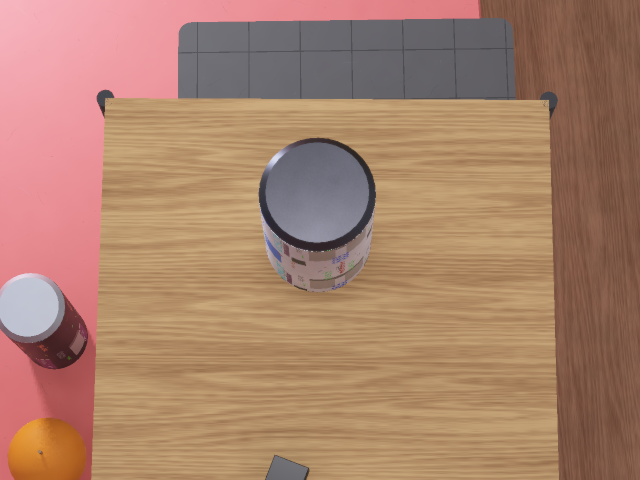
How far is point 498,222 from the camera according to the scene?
107.1 cm

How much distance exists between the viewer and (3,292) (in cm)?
126.7

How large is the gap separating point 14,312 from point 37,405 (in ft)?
0.471

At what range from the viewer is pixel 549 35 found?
2.326m

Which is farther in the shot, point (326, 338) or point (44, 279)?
point (44, 279)

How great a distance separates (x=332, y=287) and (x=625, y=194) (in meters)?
1.291

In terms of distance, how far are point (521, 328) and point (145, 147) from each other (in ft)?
0.867

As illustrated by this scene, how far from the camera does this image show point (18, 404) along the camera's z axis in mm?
1382

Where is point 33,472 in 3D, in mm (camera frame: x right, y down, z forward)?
(-222, 180, 1316)

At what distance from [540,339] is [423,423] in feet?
0.295

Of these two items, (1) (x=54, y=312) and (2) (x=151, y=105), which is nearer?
(2) (x=151, y=105)

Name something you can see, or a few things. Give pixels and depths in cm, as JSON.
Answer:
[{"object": "can", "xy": [317, 213], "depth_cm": 94.7}]

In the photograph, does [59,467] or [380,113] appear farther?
[59,467]

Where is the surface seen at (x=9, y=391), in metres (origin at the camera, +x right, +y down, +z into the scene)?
(-0.253, 0.124, 1.385)

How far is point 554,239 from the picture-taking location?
7.412ft

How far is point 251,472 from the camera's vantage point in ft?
3.398

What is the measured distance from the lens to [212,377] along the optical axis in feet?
3.443

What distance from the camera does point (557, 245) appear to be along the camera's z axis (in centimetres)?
225.7
